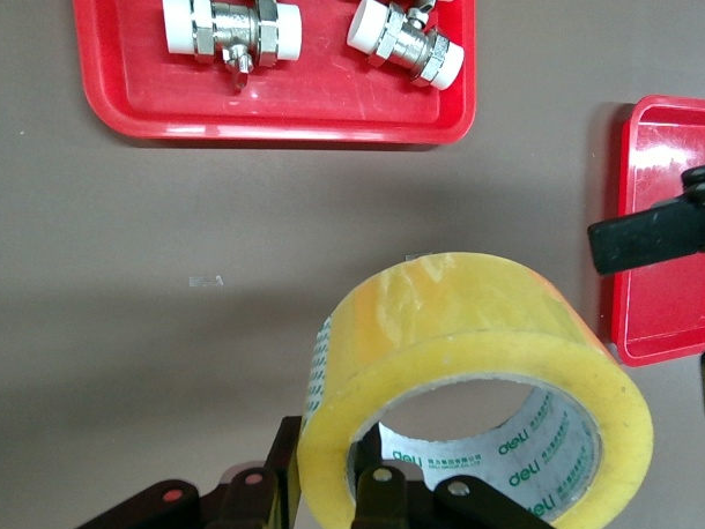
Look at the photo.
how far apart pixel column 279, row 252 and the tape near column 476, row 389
roughly 28.3cm
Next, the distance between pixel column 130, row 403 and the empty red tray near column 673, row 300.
roughly 68.8cm
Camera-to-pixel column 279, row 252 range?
roughly 41.7cm
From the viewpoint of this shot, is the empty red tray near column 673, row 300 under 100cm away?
yes
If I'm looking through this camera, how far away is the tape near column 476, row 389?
roughly 51.7cm
